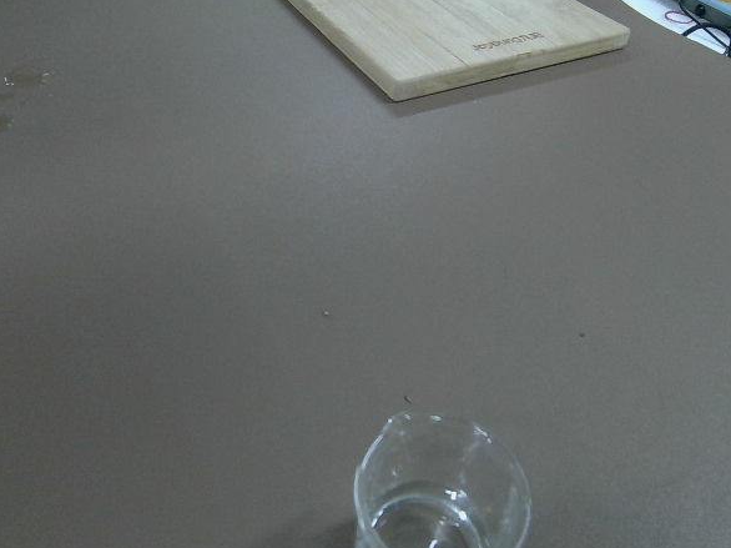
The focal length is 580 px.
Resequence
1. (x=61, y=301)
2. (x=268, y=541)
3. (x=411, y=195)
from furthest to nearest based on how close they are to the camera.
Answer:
(x=411, y=195)
(x=61, y=301)
(x=268, y=541)

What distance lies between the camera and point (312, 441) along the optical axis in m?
0.239

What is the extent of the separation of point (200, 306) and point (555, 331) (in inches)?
6.94

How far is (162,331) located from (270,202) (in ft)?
0.348

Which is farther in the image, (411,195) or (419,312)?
(411,195)

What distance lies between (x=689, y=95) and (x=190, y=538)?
0.469m

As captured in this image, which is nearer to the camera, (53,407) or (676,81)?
(53,407)

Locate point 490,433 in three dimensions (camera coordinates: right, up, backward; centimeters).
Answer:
(5.3, -6.8, -24.4)

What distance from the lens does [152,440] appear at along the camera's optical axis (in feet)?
0.778

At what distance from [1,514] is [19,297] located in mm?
113

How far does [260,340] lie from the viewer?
0.274 metres

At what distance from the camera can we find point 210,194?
1.144ft

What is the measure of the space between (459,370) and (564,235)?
0.120 m

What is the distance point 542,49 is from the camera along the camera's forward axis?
46.8cm

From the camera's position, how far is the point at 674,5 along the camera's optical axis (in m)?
0.861

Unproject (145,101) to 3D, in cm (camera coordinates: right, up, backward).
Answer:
(-16.0, 12.5, -42.0)

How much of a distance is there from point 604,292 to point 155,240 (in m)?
0.244

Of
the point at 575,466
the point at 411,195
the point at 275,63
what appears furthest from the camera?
the point at 275,63

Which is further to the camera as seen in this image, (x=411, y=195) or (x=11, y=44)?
(x=11, y=44)

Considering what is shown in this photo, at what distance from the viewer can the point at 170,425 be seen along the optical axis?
0.793 feet

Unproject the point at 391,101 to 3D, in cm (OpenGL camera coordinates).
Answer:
(1.9, 12.9, -43.3)

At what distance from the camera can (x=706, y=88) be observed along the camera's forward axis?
46.6 cm

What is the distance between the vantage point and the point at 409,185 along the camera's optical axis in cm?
36.1
